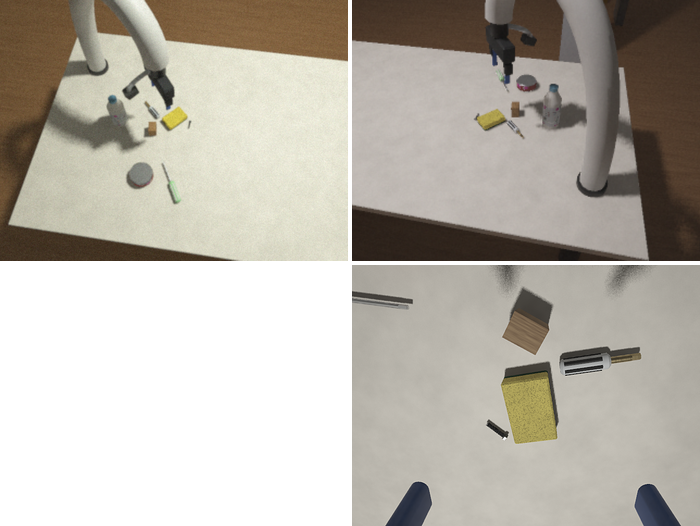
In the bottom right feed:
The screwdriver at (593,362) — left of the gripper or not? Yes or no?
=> no
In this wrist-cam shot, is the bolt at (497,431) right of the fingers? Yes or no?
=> no
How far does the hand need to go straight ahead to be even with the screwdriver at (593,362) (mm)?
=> 180 millimetres
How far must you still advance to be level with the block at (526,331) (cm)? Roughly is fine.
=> 16 centimetres
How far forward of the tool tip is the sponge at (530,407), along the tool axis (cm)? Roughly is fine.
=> 18 centimetres
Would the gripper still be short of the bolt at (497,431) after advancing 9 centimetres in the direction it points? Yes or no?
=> yes
